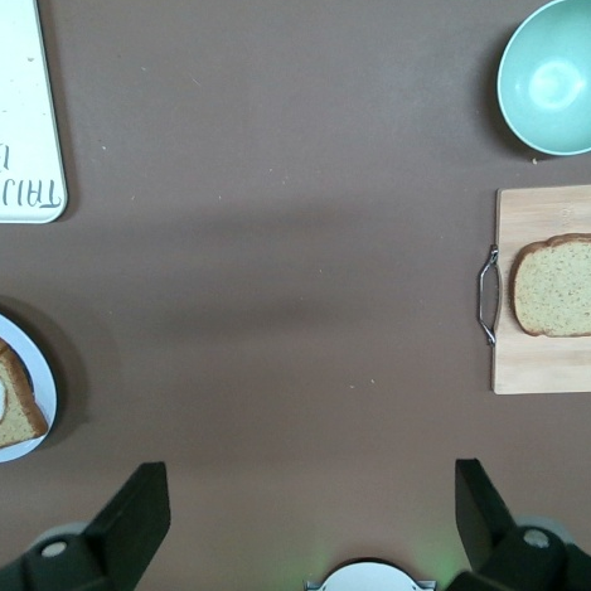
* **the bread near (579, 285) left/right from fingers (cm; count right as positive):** 25.9
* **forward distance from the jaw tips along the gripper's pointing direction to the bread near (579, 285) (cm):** 34.8
